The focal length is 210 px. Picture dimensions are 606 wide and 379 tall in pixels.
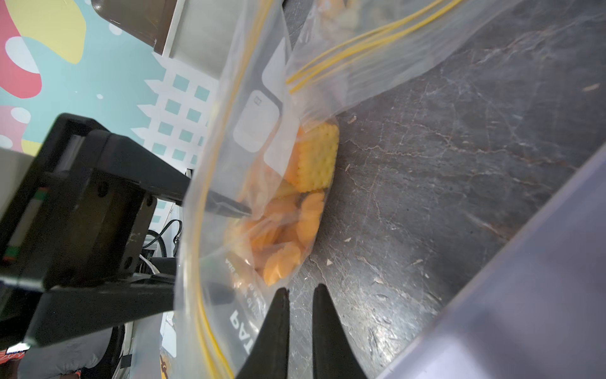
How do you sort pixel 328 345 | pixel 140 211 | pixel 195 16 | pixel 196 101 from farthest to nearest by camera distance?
pixel 196 101, pixel 195 16, pixel 140 211, pixel 328 345

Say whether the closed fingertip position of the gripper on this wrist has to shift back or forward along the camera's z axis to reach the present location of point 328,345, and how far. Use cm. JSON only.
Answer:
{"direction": "back", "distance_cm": 3.1}

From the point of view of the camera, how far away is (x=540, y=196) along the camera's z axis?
0.296 feet

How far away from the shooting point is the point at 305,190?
0.549ft

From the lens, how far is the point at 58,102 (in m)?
0.447

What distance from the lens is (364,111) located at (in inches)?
6.89

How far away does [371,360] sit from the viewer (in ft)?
0.421

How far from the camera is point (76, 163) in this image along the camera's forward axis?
0.103 meters

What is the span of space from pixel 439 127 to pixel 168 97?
1.932 ft

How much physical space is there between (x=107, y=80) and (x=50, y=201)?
20.38 inches

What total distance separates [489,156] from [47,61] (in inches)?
27.06

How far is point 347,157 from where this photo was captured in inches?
6.99

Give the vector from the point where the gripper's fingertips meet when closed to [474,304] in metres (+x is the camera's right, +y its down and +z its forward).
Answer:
(0.081, 0.001, 0.003)

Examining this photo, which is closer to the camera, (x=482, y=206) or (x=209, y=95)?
(x=482, y=206)

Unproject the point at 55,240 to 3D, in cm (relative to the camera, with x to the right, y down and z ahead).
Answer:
(-10.8, 2.4, 9.5)

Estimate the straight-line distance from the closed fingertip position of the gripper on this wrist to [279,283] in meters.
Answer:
0.089

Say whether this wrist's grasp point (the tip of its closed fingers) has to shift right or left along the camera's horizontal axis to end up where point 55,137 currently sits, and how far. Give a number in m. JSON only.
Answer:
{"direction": "left", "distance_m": 0.124}

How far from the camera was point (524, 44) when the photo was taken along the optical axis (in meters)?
0.106

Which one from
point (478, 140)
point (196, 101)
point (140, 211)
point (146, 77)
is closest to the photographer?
point (478, 140)

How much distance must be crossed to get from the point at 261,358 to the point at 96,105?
641 millimetres

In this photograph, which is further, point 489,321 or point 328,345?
point 489,321

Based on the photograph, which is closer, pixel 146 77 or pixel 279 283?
pixel 279 283

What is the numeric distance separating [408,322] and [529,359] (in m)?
0.046

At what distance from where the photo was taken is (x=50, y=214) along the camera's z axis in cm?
9.7

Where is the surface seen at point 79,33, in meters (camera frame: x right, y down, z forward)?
(-0.419, -0.268, 0.406)

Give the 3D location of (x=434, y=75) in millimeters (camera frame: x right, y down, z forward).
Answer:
(88, -65, 137)

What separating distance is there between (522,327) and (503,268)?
0.068ft
